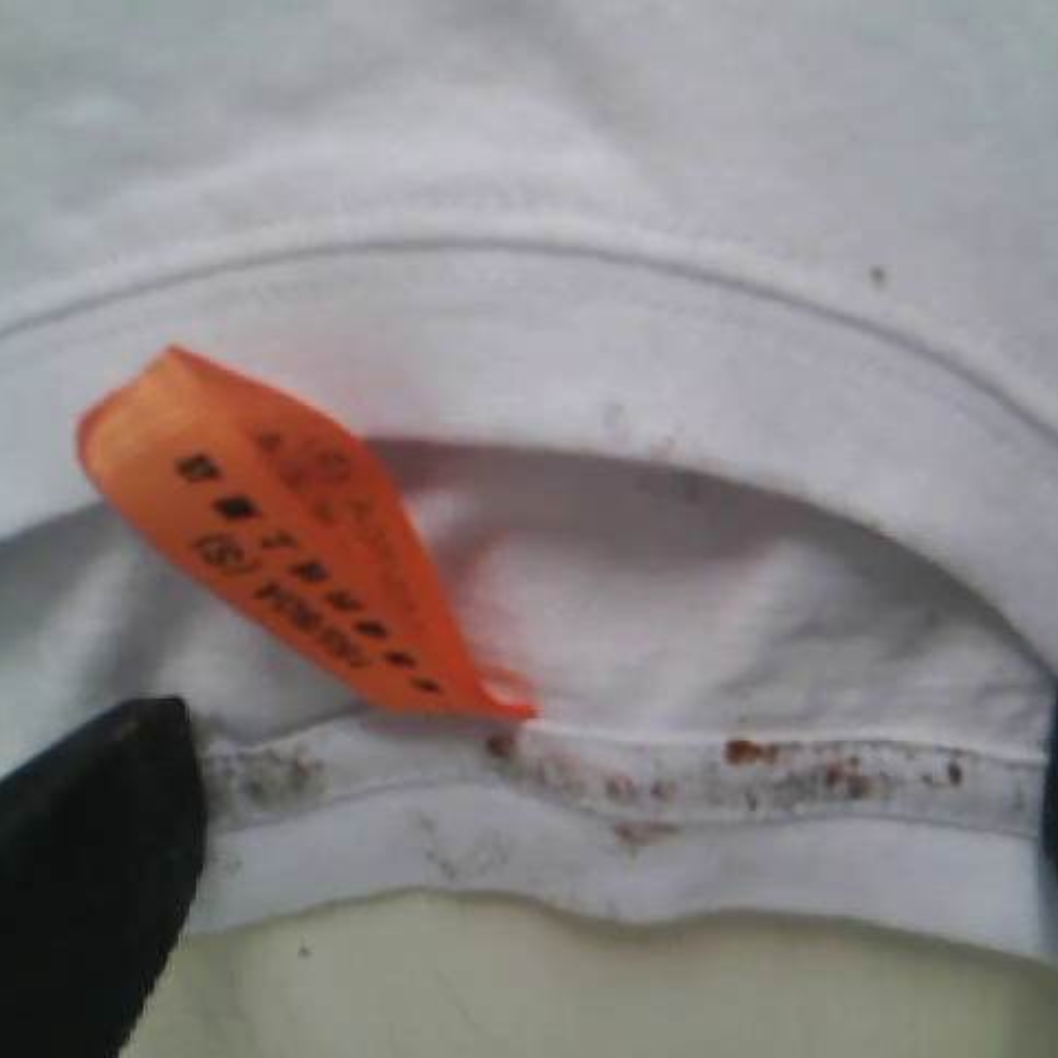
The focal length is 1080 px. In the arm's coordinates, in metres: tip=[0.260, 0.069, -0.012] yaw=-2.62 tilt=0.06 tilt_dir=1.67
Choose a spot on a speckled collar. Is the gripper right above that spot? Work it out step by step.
Speckled collar: at (638, 772)
Spot straight below the gripper: (626, 768)
Error right in the picture ~ 0.001 m
Error up in the picture ~ 0.000 m
Picture right, in the arm's axes = (cos(yaw), sin(yaw)) = (cos(-2.62), sin(-2.62)) = (-0.867, -0.498)
Picture up, in the arm's axes = (-sin(yaw), cos(yaw)) = (0.498, -0.867)
Move = error right * picture right + error up * picture up = 0.001 * (-0.867, -0.498) + 0.000 * (0.498, -0.867) = (-0.001, 0.000) m
Target = tip + move = (0.260, 0.069) + (-0.001, 0.000) = (0.259, 0.069) m
Length of the move = sqrt((-0.001)**2 + 0.000**2) = 0.001 m
Lined up (within 0.02 m)? 0.001 < 0.02, so yes
